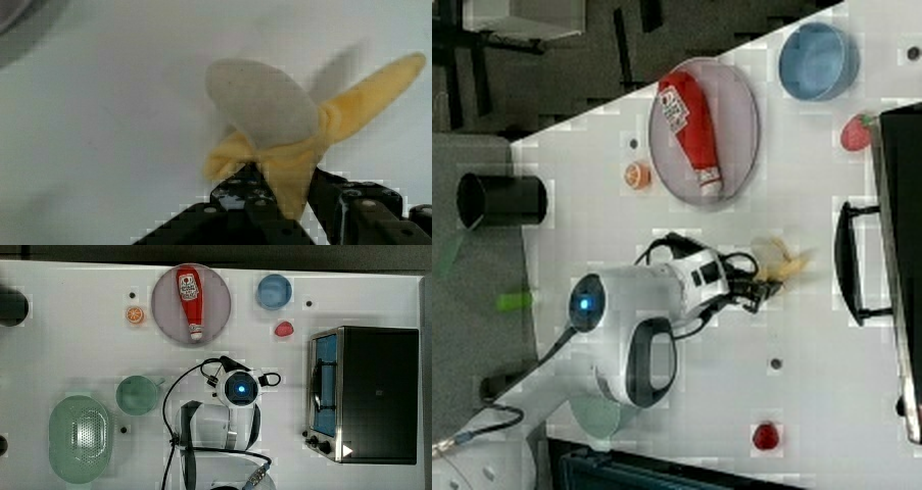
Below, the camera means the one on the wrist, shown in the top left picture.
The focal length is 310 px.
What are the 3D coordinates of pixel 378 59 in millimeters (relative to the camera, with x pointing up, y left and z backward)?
(36, -96, -193)

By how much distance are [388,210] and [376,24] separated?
0.129 meters

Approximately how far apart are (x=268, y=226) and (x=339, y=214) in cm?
5.2

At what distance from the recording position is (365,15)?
7.66 inches

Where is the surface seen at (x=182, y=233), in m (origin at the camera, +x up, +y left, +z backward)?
(-0.034, 0.012, -0.093)

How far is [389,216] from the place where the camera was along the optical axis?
0.104m

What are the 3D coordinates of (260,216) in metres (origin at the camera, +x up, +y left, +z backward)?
(-0.031, -0.012, -0.102)

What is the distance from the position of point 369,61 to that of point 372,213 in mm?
117

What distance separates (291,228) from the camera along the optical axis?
0.087 meters

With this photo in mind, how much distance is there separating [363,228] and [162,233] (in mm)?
66

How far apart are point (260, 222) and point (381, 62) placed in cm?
14.8

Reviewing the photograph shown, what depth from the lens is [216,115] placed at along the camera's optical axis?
0.189 meters

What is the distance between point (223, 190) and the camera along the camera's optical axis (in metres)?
0.126

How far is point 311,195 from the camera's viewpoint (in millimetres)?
158

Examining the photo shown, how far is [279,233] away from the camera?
8.5 centimetres

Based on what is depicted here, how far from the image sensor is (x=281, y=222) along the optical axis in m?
0.091

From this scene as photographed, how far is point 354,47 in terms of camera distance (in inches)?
7.61

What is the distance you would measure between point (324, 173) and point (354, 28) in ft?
0.324
